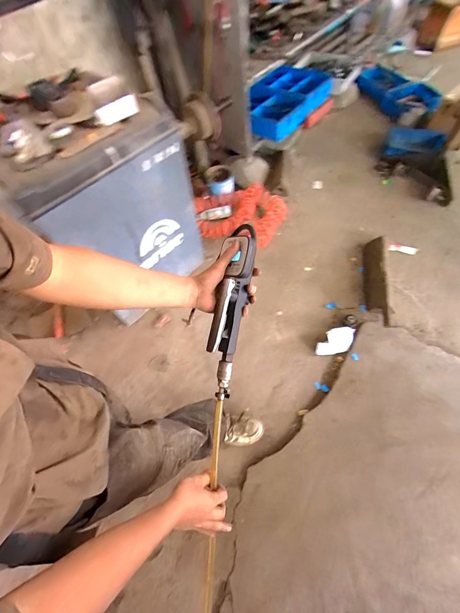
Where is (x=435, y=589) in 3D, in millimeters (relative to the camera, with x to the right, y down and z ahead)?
(658, 905, 906)

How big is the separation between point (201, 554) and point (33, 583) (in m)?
0.907

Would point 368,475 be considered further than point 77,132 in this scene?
Yes

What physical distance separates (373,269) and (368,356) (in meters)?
0.475

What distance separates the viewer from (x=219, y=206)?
5.508 feet

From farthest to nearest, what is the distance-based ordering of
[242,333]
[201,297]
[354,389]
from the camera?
[242,333] → [354,389] → [201,297]

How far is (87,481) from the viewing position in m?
0.414

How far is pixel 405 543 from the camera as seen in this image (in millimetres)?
965

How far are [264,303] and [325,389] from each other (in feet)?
1.605

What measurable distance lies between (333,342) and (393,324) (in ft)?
1.037

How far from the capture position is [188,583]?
36.98 inches

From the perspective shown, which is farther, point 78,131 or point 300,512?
point 300,512

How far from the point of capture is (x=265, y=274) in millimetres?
1472

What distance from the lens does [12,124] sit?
2.748ft

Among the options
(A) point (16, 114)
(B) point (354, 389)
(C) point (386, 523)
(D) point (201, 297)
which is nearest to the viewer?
(D) point (201, 297)

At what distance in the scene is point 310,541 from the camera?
97.0 centimetres

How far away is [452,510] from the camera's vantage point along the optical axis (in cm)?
98.0

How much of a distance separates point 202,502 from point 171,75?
1.739 m

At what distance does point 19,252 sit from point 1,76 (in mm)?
1511

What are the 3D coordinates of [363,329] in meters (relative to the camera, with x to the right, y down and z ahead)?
(0.632, 0.111, 1.336)

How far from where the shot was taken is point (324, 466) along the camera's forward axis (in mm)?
1088

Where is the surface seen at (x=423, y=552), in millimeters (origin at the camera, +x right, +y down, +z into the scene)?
(654, 832, 958)
